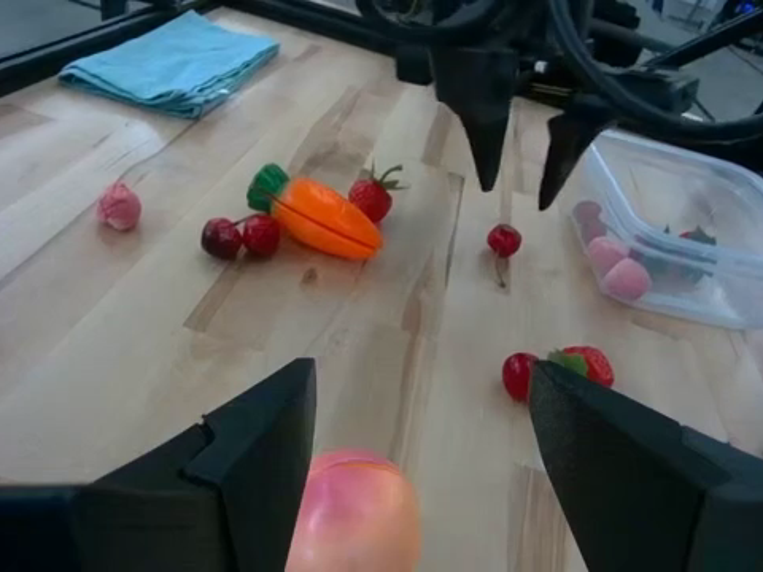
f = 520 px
With respect to the gripper tips, the lateral displacement of the orange carrot @ (318, 215) is 50 mm to the left.
To center the pink-orange ball @ (348, 509) on the tool axis, the gripper moves 21 mm to the left and 82 mm down.
Moving straight along its axis, the tool tip reaches the level of the pink-orange ball @ (348, 509) after 51 mm.
Along the gripper's pointing direction, the orange carrot @ (318, 215) lies ahead of the fingertips by 235 mm.
